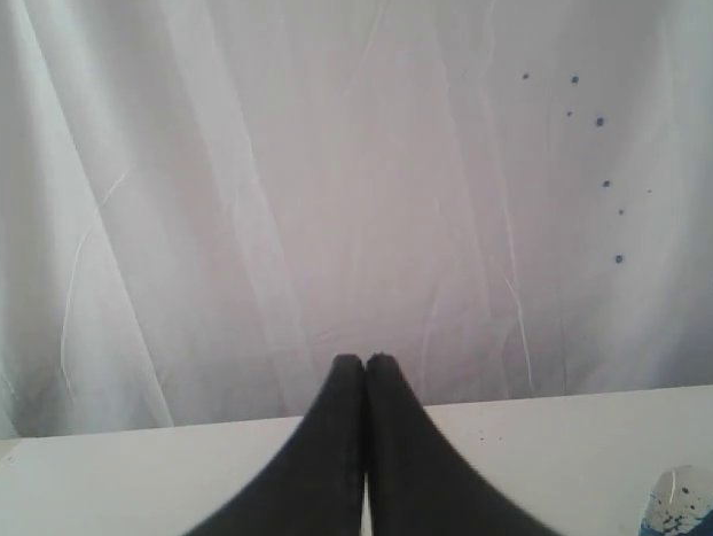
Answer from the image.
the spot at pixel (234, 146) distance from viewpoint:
71.8 cm
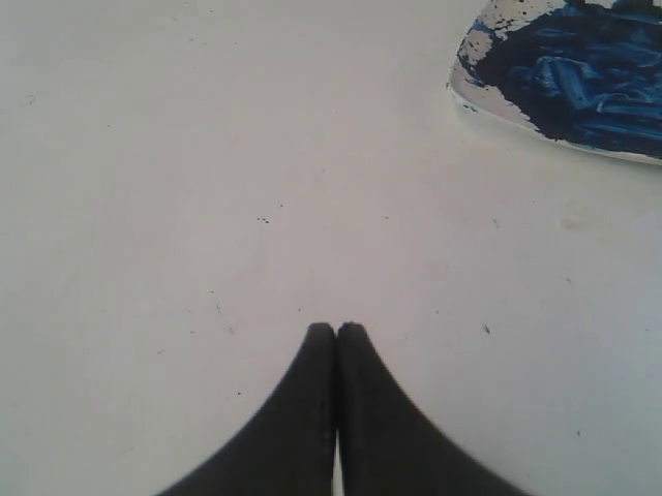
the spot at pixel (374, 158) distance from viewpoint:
34.7 cm
